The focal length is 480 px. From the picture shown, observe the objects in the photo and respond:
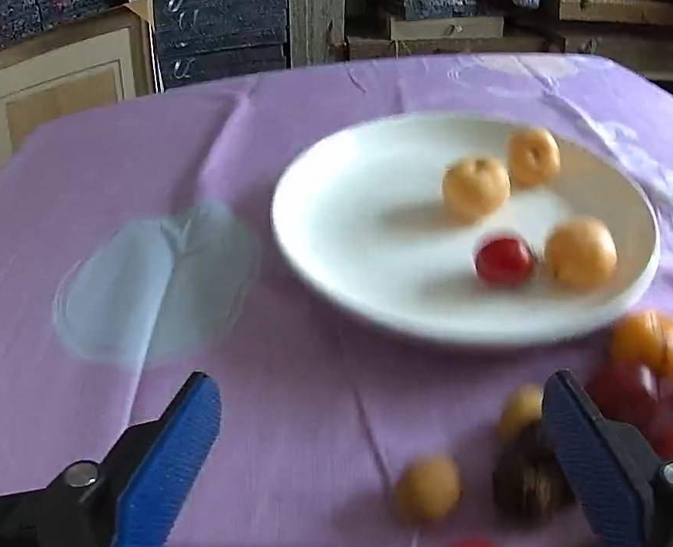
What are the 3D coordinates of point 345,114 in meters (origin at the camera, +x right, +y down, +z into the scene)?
(0.008, -0.172, 0.497)

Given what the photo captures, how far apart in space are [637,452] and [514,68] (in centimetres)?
65.9

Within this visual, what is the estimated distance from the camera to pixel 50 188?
1.437 feet

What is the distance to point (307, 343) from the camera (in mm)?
261

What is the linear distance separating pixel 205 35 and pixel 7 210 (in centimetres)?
101.9

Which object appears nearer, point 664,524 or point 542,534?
point 664,524

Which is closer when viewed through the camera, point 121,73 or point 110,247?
point 110,247

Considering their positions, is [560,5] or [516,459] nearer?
[516,459]

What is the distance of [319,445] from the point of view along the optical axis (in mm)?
213

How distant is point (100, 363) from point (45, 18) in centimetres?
143.3

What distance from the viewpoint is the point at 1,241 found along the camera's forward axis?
37.1 cm

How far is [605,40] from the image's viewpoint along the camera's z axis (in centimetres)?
118.7

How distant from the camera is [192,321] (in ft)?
0.92

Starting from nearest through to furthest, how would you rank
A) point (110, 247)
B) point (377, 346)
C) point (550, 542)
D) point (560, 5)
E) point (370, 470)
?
point (550, 542)
point (370, 470)
point (377, 346)
point (110, 247)
point (560, 5)

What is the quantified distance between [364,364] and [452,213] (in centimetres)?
13.7

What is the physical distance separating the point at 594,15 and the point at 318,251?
4.363 feet

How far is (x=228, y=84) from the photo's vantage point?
24.20 inches

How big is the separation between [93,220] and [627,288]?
405mm

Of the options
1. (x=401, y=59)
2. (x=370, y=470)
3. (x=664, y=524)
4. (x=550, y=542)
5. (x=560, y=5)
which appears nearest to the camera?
(x=664, y=524)

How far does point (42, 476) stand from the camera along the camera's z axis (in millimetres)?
201

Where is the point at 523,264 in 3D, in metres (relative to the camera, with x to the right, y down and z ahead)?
(0.107, -0.005, 0.259)

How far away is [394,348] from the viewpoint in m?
0.25

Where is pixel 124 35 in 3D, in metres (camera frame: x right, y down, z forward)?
(-0.595, -0.631, 1.091)
